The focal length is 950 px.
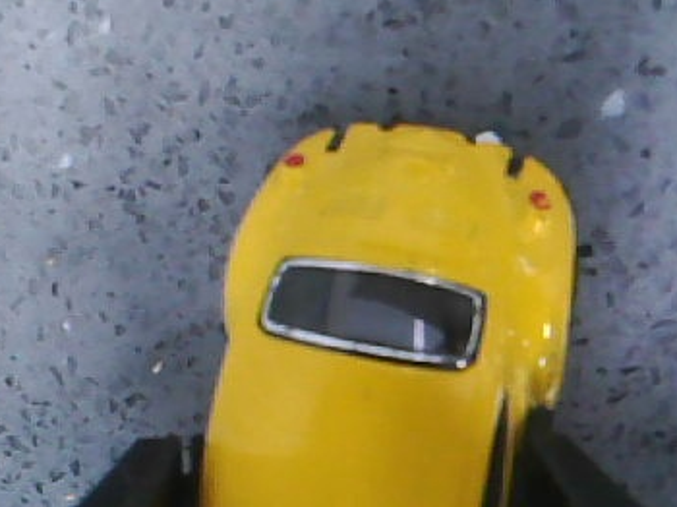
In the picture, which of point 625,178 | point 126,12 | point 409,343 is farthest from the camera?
point 126,12

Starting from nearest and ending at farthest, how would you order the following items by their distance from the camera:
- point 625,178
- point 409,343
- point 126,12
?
point 409,343, point 625,178, point 126,12

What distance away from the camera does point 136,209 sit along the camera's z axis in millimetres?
157

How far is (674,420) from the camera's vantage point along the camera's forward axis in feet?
0.435

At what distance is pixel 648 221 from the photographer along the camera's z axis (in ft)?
0.426

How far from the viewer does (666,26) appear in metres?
0.126

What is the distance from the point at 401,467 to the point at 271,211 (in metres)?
0.037

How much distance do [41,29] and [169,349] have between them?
56 millimetres

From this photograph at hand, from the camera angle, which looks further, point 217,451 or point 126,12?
point 126,12

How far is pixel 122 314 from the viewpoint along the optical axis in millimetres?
161

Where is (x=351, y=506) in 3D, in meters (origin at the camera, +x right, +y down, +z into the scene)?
(0.001, 0.028, 0.106)

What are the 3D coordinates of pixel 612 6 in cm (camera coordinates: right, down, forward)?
(3.6, -3.3, 12.8)

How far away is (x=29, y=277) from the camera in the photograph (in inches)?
6.52

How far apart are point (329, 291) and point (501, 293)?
0.020 metres

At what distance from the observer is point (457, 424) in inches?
4.19

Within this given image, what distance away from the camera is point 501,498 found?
113 millimetres

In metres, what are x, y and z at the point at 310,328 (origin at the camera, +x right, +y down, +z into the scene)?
(-0.003, 0.009, 0.112)

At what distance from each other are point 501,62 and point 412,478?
61mm

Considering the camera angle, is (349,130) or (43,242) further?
(43,242)

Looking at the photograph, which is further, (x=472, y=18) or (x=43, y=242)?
(x=43, y=242)

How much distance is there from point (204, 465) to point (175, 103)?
6.3 centimetres

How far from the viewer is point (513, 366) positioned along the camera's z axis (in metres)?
0.112

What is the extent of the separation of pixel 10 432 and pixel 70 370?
19 mm
